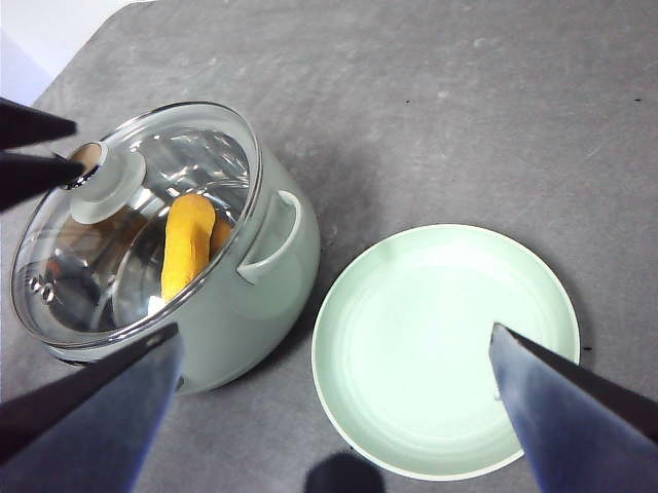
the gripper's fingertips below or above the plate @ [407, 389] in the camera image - above
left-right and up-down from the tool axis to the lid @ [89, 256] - 23.6 centimeters to the left and 9.9 centimeters down
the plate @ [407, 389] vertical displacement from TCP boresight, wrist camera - 16.4 centimeters down
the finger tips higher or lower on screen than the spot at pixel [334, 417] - higher
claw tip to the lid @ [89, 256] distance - 39.2 centimeters
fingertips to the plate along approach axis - 18.2 centimeters
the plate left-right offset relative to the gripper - 5.6 centimeters to the right
